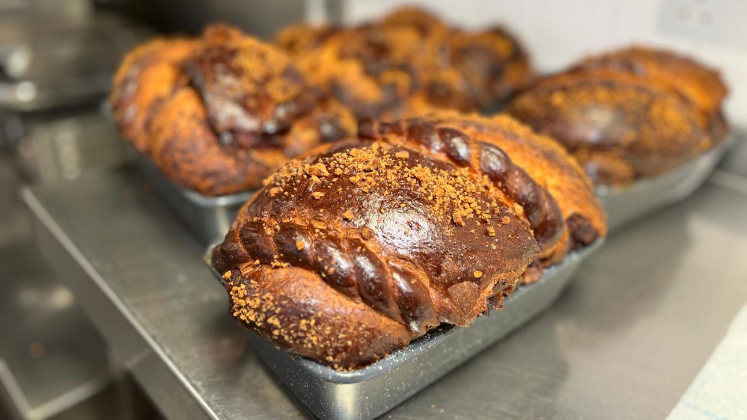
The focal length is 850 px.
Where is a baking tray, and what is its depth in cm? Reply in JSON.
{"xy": [659, 188], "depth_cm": 69.0}
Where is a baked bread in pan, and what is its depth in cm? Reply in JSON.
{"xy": [401, 232], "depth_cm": 43.9}
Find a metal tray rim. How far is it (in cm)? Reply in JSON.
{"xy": [418, 342], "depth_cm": 45.0}
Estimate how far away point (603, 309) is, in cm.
59.7
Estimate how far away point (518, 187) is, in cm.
48.2
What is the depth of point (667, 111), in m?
0.667
